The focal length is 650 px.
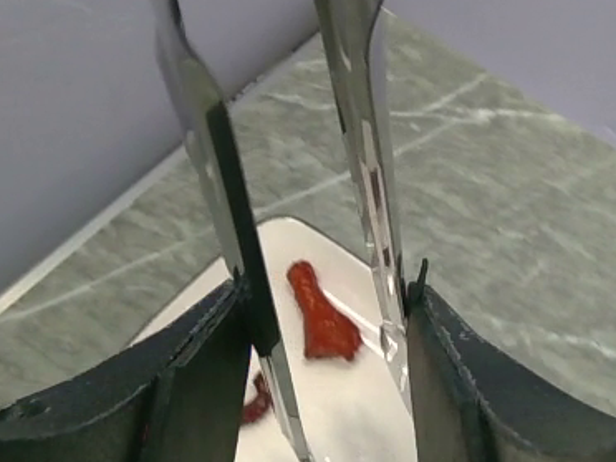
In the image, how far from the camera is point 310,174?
0.437 metres

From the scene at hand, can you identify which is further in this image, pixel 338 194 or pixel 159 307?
pixel 338 194

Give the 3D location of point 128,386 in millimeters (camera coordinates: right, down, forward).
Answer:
(-23, 20, 86)

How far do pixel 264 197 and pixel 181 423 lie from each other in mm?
338

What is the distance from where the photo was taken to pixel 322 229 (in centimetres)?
41.6

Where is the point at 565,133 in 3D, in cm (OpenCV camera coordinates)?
(19.5, -7.4, 47.6)

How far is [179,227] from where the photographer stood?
409mm

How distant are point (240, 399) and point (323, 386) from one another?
0.223m

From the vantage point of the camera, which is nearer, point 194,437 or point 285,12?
point 194,437

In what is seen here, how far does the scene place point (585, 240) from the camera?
42.5 centimetres

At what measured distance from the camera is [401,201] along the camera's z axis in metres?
0.431

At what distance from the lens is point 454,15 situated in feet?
1.638

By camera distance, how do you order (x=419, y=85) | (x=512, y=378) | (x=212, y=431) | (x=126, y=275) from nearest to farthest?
(x=512, y=378)
(x=212, y=431)
(x=126, y=275)
(x=419, y=85)

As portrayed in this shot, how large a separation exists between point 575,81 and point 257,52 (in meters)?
0.240

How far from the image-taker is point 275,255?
0.376m

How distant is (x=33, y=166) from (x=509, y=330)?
0.294 m

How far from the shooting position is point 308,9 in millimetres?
527

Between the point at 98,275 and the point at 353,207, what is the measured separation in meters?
0.162

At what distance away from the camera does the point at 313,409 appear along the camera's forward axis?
345 mm

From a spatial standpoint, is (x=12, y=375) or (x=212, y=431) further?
(x=12, y=375)

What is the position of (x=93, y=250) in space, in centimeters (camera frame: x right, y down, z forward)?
(-12.7, 1.2, 39.7)

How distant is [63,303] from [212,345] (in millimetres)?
298

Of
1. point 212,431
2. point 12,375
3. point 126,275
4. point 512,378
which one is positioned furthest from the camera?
point 126,275
